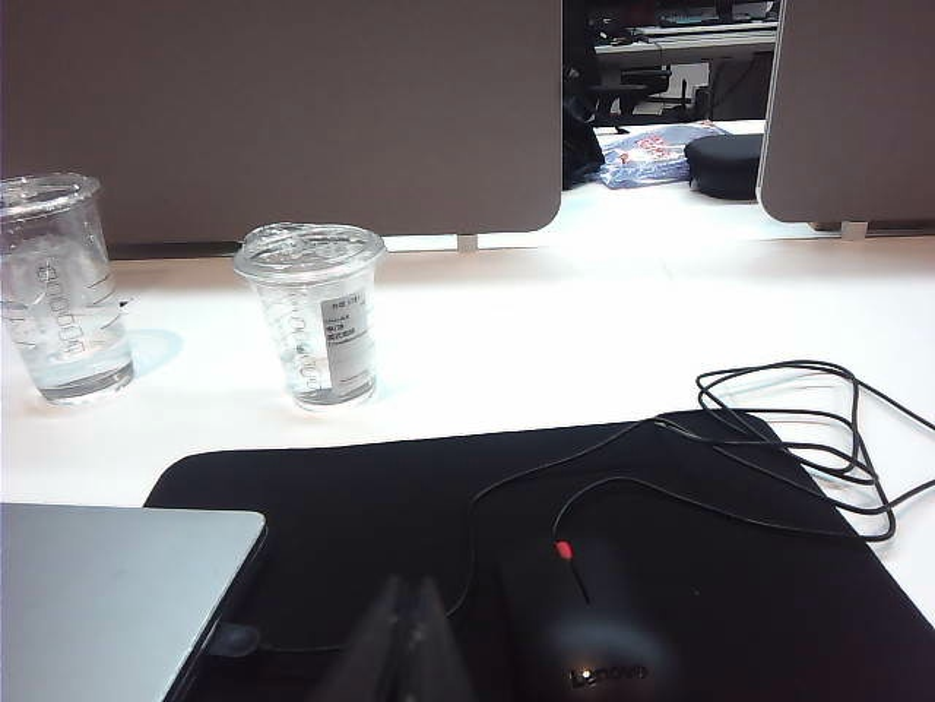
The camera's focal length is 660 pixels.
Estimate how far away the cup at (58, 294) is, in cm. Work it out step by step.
Actual size ≈ 15.6 cm
Edges: (37, 176), (79, 402)
Apparent size = √((79 − 37)² + (402 − 176)²) = 230 px
Distance from the camera = focal length × actual size / apparent size = 660 × 15.6 / 230 = 44.8 cm
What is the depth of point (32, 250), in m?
0.419
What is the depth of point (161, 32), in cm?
63.5
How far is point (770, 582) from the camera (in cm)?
29.1
